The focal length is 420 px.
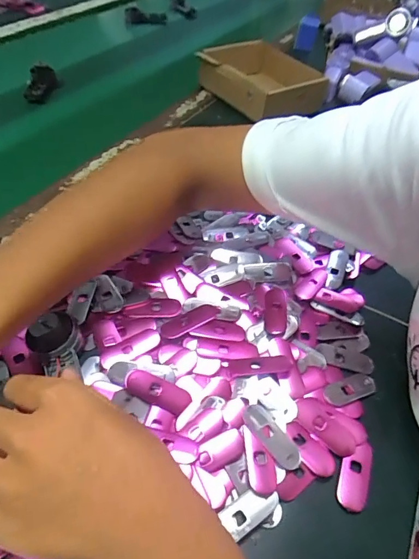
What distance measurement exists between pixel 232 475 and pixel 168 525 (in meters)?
0.091

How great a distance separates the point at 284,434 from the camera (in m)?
0.292

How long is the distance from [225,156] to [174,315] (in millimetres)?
135

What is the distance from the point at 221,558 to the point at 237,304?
20.5 centimetres

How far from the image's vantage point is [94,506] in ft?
0.626

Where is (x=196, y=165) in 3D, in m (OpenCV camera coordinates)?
(-0.010, -0.089, 0.328)

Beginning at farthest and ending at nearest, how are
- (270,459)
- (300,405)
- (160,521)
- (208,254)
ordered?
1. (208,254)
2. (300,405)
3. (270,459)
4. (160,521)

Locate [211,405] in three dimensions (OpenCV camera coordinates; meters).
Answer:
(0.002, 0.090, 0.301)

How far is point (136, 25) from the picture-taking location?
3.089ft

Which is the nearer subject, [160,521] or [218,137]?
[160,521]

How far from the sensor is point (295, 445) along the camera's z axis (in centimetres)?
28.9

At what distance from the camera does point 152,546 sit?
18.8cm

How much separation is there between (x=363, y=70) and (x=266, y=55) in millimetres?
173

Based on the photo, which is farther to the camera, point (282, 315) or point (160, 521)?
point (282, 315)

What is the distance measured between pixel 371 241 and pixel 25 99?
56.4 cm

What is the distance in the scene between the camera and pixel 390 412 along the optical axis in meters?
0.320

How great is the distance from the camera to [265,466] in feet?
0.903

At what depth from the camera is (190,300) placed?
36.0 centimetres

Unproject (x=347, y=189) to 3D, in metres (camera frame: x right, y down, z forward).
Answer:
(0.093, -0.061, 0.283)

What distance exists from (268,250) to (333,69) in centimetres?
48.1

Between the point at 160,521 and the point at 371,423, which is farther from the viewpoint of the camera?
the point at 371,423

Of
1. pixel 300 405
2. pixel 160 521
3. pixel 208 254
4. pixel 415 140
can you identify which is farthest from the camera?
pixel 208 254

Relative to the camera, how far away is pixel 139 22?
953 mm
